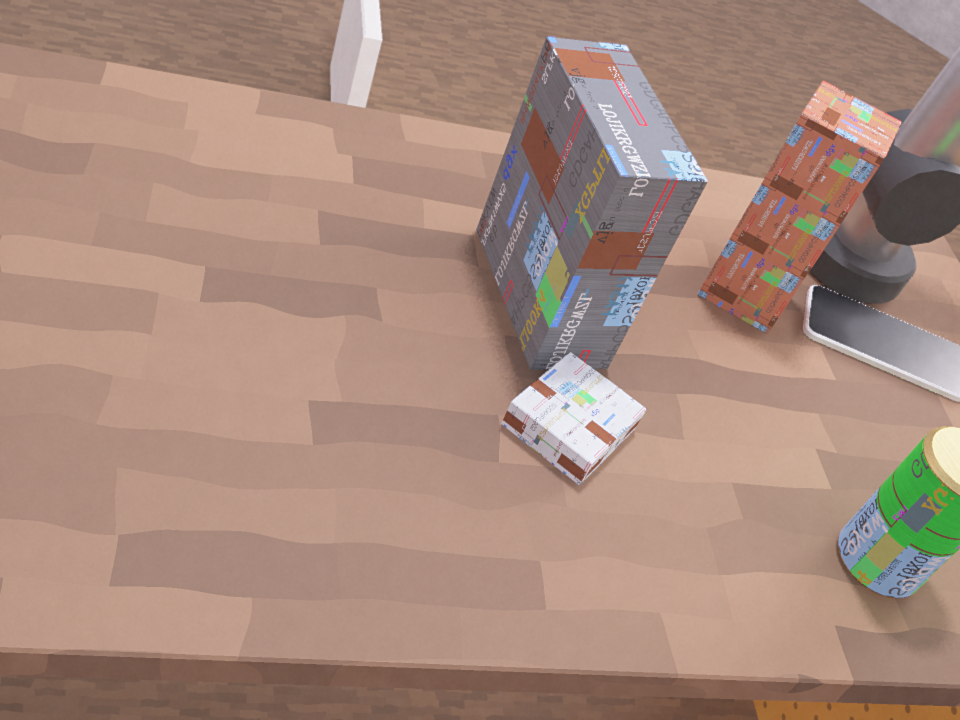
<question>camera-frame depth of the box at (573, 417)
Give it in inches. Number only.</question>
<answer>31.2</answer>
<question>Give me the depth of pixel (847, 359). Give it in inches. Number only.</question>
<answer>38.3</answer>
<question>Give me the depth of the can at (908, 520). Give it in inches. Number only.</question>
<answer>29.3</answer>
